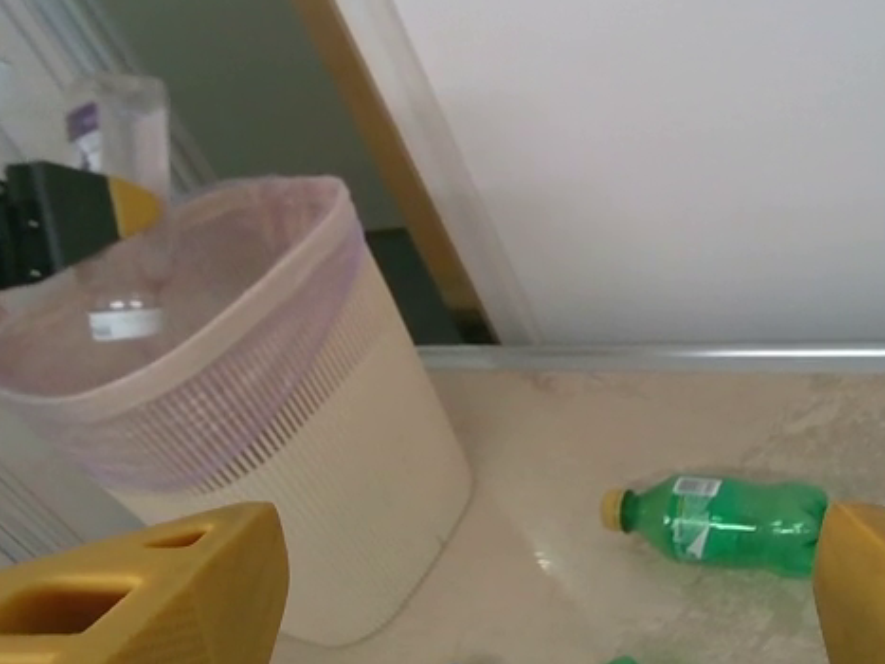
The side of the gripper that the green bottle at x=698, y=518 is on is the right.
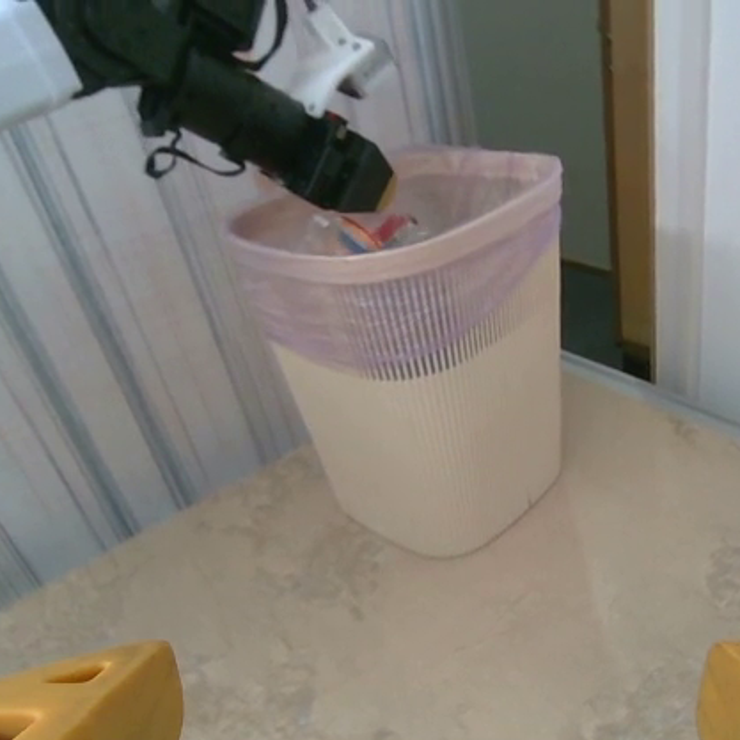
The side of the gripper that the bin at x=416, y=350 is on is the left.
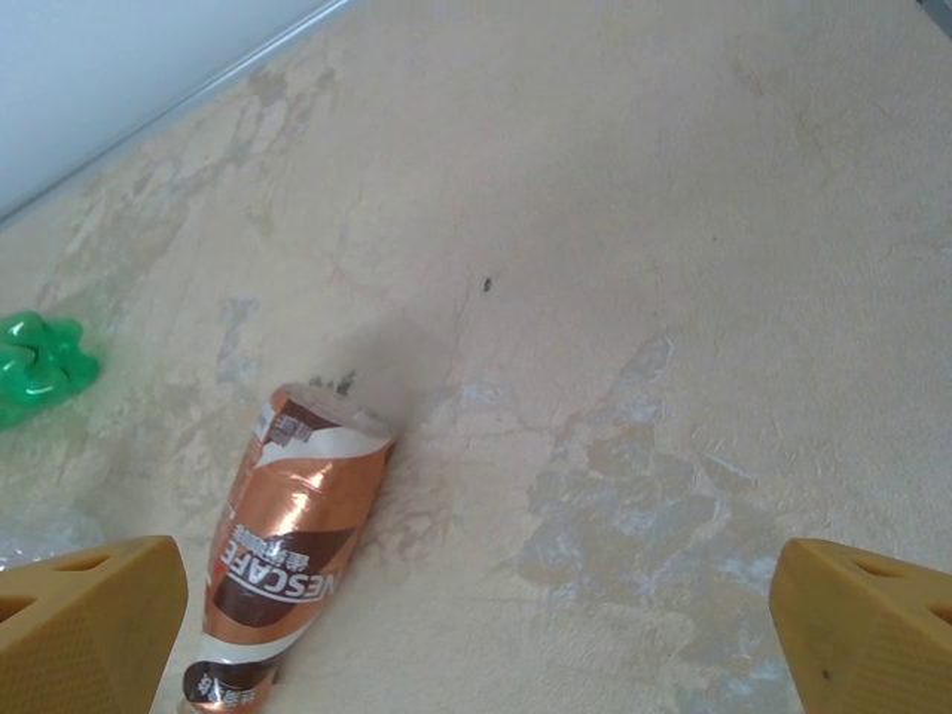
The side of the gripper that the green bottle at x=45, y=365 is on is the left.
